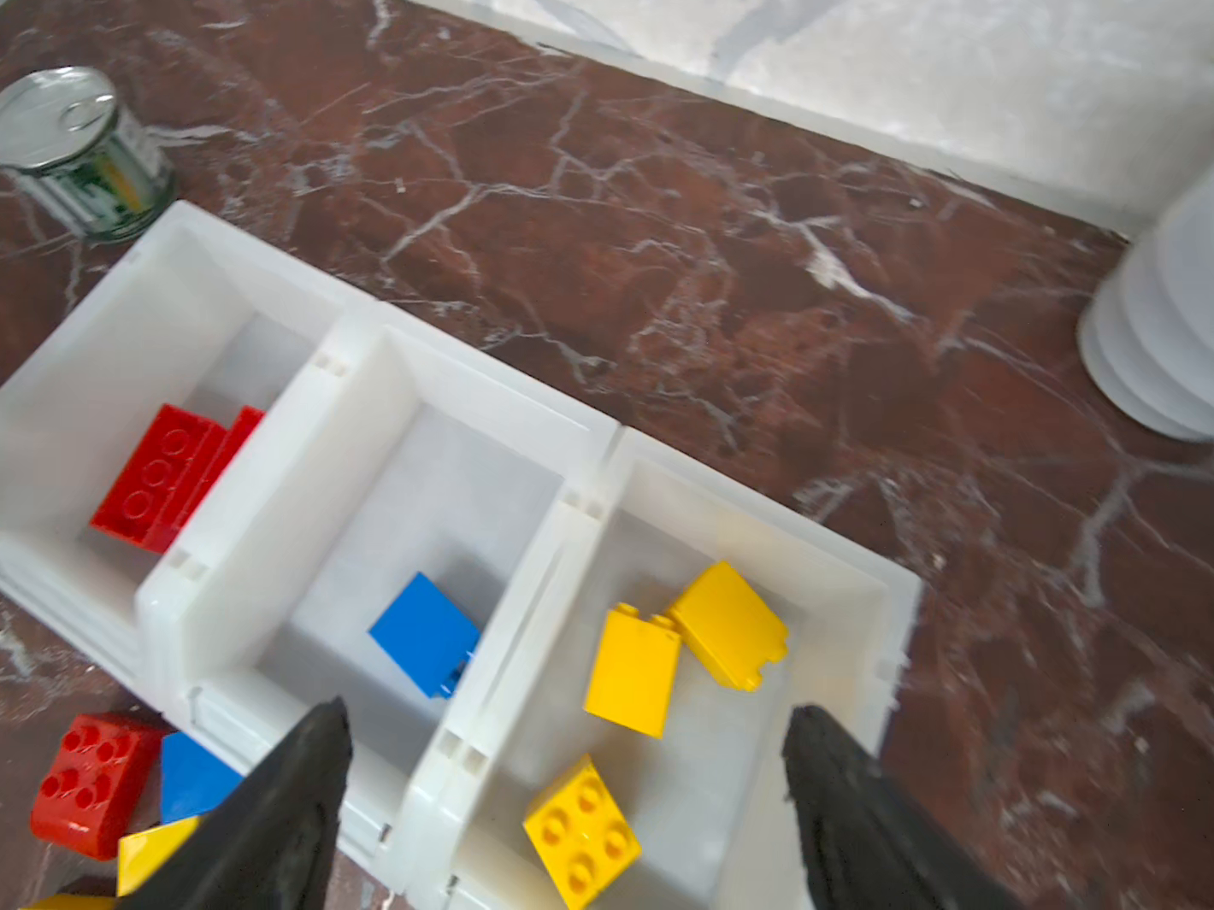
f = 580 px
### which direction does the studs-up yellow brick @ <577, 830> need to be dragged to reach the red studded plastic brick @ <87, 797>, right or left?
left

### Moving the blue plastic brick @ <423, 630> toward the red studded plastic brick @ <87, 797>: is that a move to the left or to the right in this view?
left

### Is the red studded plastic brick @ <87, 797> small enough across to fit between gripper fingers set to 70 mm?
yes

### To reach the red studded plastic brick @ <87, 797>, which vertical direction in the picture must the blue plastic brick @ <423, 630> travel?
down

### Which direction on screen, down or up, brings the blue plastic brick @ <423, 630> to the studs-up yellow brick @ <577, 830>?
down

